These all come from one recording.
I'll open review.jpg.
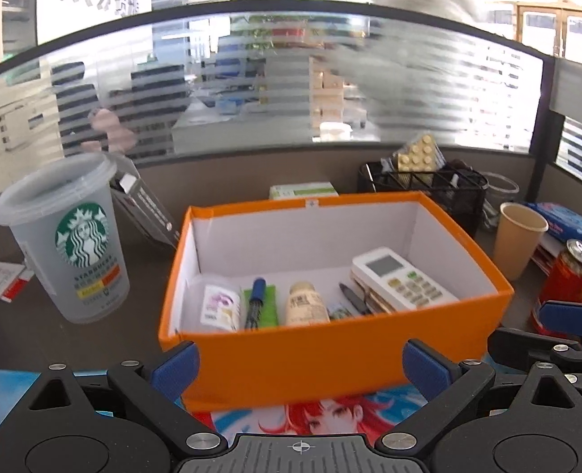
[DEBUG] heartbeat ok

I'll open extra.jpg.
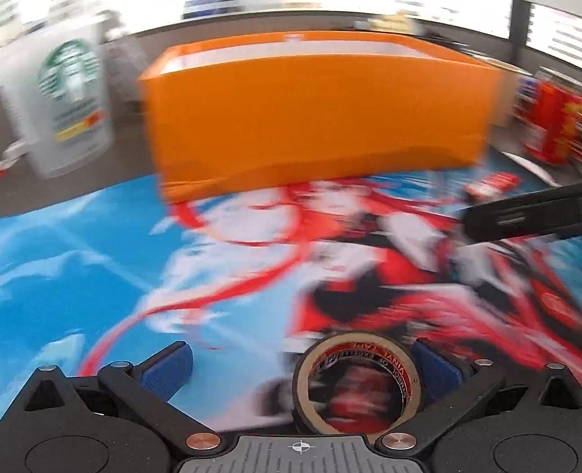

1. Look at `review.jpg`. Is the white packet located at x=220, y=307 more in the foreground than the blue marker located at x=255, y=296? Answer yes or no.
Yes.
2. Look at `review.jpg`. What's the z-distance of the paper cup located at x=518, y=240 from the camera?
Estimated at 37.5 cm.
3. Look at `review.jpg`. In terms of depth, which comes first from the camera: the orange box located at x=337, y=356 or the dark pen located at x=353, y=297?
The orange box is closer.
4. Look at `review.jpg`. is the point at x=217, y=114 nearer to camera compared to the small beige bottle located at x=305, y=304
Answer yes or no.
No.
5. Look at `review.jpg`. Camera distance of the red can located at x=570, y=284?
26.8 cm from the camera.
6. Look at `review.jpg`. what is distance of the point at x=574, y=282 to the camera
Approximately 26.3 cm.
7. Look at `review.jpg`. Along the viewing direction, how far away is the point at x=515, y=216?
The camera is 41.0 cm from the point at x=515, y=216.
